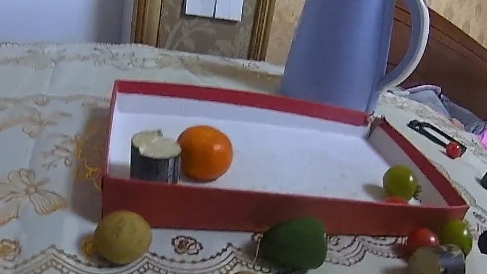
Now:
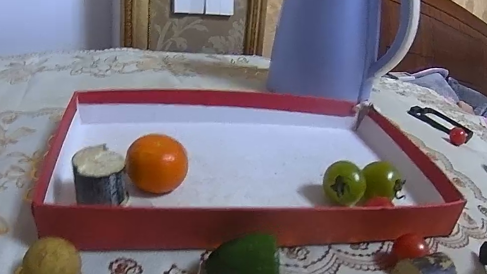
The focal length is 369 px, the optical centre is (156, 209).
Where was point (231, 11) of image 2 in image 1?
[239, 16]
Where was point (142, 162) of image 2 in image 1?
[195, 149]
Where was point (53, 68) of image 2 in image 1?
[75, 58]
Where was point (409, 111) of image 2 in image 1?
[409, 124]
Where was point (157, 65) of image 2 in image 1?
[175, 63]
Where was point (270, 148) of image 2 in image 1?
[293, 148]
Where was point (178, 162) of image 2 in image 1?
[226, 152]
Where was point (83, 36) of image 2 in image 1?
[93, 30]
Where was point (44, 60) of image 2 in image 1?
[62, 50]
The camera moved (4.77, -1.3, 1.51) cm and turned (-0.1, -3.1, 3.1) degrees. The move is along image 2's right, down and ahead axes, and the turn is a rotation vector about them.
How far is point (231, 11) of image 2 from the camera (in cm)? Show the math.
Same point in image 1: (239, 16)
Lens distortion: too large to triangulate
Estimated depth ≈ 86.8 cm
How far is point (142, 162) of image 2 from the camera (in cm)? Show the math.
Same point in image 1: (195, 149)
Lens distortion: small
Corrected for the turn = (195, 149) rotated by (0.1, 3.1, -3.1) degrees = (212, 145)
Disparity in x = 212 − 142 = 70 px
Pixels from centre = 212 − 156 = 56 px
Depth = (focal length × move right − pixels from centre × move ahead) / disparity = (369 × 4.77 − 56 × 1.51) / 70 = (1760.13 − 84.56) / 70 = 1675.57 / 70 = 23.9 cm
